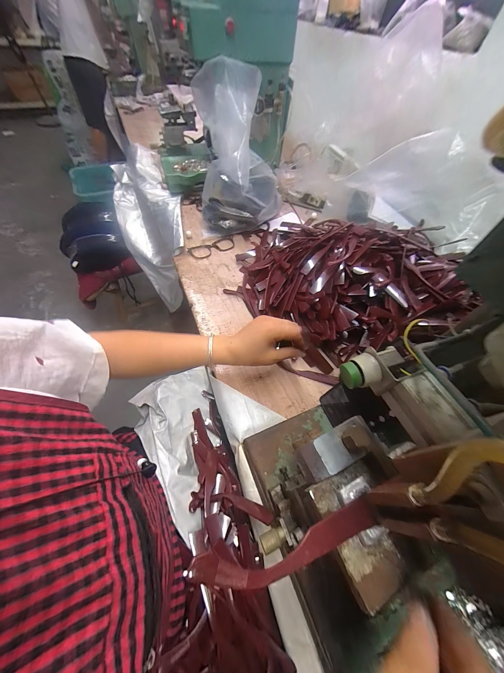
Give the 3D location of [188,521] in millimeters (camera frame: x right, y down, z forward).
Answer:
(-99, 285, 358)

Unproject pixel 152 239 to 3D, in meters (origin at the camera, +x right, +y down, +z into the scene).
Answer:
(-0.453, -0.439, 1.056)

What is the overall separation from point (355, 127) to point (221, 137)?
20.16 inches

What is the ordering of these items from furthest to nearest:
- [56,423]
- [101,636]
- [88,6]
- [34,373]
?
1. [88,6]
2. [34,373]
3. [56,423]
4. [101,636]

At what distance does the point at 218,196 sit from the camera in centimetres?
68.1

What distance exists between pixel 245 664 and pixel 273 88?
1.362 metres

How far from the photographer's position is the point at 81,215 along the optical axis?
1127 mm

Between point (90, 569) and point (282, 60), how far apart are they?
1.148 meters

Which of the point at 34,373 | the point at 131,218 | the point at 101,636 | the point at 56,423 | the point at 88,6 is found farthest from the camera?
the point at 88,6

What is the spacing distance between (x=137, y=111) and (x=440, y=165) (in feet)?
5.508

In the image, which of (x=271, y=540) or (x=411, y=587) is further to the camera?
(x=271, y=540)

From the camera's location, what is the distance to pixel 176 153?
0.950 m

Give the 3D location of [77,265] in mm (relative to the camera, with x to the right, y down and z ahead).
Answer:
(-766, -312, 1019)

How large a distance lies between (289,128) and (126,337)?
3.827 feet

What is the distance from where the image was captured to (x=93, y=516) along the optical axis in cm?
19.2

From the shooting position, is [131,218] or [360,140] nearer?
[360,140]

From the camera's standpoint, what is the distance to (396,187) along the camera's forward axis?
0.695 m

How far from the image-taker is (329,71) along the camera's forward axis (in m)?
0.844

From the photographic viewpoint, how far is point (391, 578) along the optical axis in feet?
0.566

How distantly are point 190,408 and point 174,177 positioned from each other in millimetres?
842

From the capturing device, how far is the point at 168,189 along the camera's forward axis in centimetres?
91.3

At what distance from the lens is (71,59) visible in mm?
1658

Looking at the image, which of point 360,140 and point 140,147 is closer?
point 360,140
